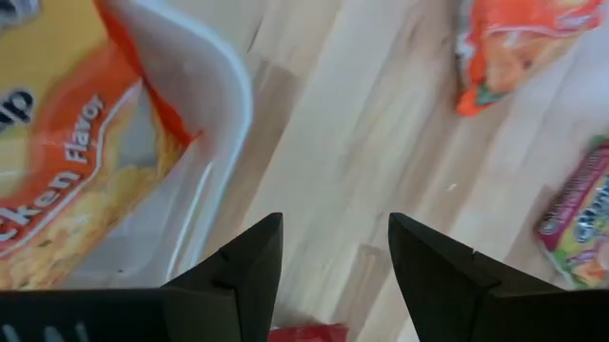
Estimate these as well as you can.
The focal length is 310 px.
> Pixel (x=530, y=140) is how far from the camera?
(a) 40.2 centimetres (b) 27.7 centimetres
(b)
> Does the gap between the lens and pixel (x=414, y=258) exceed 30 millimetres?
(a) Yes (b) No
(a)
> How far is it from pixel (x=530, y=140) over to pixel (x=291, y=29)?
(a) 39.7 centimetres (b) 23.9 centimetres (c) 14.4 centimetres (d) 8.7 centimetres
(b)
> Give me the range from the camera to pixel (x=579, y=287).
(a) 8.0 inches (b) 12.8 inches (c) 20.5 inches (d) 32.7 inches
(b)
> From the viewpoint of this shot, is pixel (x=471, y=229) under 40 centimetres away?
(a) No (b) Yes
(b)
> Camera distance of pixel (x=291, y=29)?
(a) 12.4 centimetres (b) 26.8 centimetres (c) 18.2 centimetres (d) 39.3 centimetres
(c)
